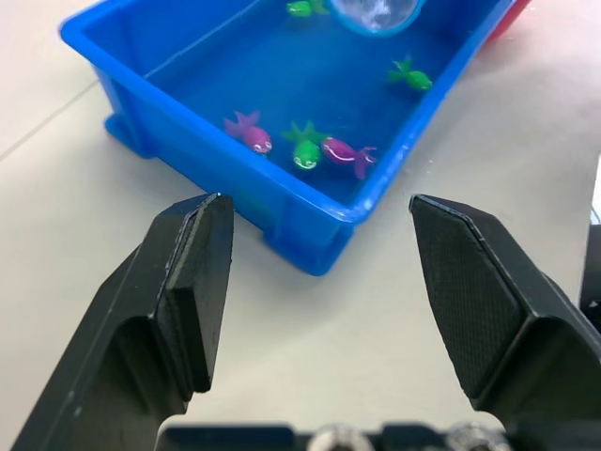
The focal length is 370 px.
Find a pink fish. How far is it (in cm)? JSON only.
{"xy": [336, 150], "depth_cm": 25.5}
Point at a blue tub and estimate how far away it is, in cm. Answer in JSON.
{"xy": [180, 65], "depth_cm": 26.6}
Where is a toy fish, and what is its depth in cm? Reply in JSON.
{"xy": [416, 79], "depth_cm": 30.2}
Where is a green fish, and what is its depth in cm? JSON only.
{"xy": [307, 140], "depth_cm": 26.2}
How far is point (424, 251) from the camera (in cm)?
9.0
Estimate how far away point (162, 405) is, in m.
0.06
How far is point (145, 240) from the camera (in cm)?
6.7
